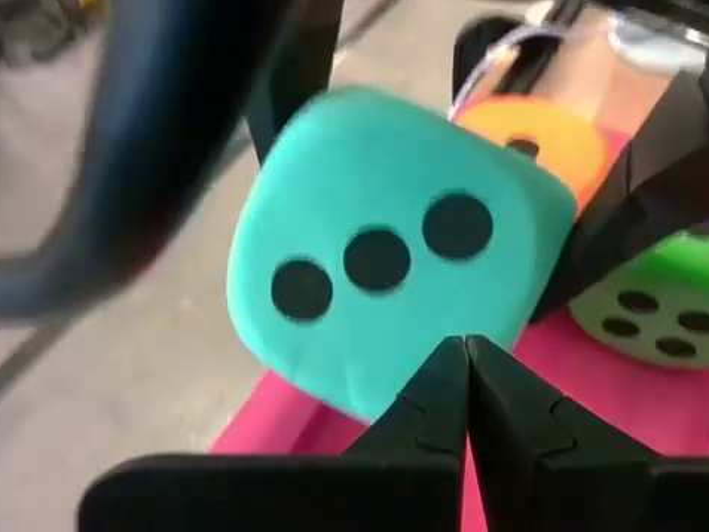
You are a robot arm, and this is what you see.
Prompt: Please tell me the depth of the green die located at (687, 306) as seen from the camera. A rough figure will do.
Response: I'd estimate 20 cm.

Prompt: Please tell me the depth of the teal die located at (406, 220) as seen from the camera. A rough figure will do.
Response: I'd estimate 11 cm.

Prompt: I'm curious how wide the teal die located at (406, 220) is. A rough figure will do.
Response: It measures about 8 cm.

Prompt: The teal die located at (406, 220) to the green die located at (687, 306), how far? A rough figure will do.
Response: I get 14 cm.

